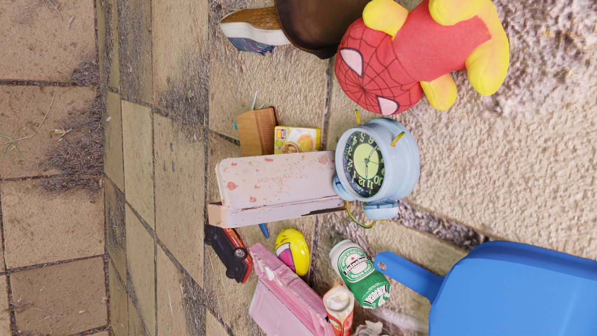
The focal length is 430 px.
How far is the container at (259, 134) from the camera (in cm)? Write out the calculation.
Edge pixels: (255, 109), (255, 156)
Real size ≈ 9.0 cm
Apparent size = 156 - 109 = 47 px
Distance = focal length × real size / apparent size = 430 × 9.0 / 47 = 82.3 cm
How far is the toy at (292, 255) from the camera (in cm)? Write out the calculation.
Edge pixels: (296, 229), (296, 274)
Real size ≈ 8.3 cm
Apparent size = 274 - 229 = 45 px
Distance = focal length × real size / apparent size = 430 × 8.3 / 45 = 79.3 cm
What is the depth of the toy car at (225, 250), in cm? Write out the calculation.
Edge pixels: (205, 224), (244, 283)
Real size ≈ 16.8 cm
Apparent size = √((244 - 205)² + (283 - 224)²) = 71 px
Distance = focal length × real size / apparent size = 430 × 16.8 / 71 = 101.7 cm
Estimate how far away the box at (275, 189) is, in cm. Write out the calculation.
Edge pixels: (207, 212), (344, 201)
Real size ≈ 20.6 cm
Apparent size = √((344 - 207)² + (212 - 201)²) = 137 px
Distance = focal length × real size / apparent size = 430 × 20.6 / 137 = 64.7 cm
